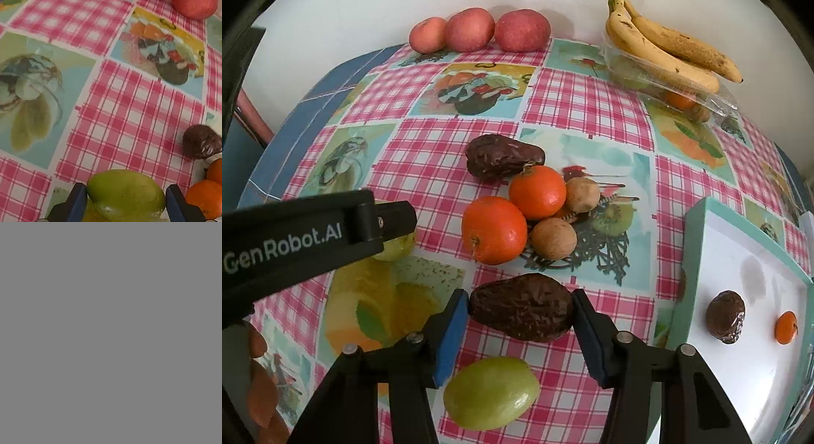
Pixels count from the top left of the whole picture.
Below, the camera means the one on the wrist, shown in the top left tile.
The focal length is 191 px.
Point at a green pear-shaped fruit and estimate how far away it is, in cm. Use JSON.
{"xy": [127, 198], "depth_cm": 10.5}
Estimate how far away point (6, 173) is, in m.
0.13
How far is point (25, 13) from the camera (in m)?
0.17
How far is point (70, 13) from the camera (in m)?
0.19
